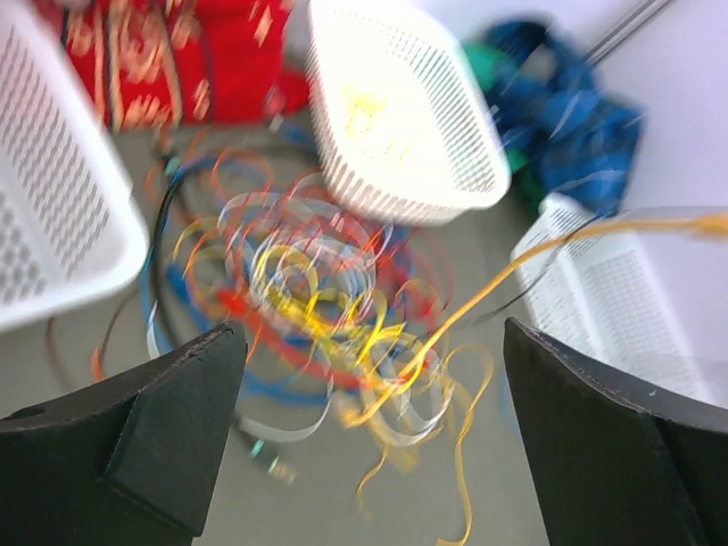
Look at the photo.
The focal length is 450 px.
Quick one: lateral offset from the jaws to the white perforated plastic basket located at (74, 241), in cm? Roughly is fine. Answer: left: 22
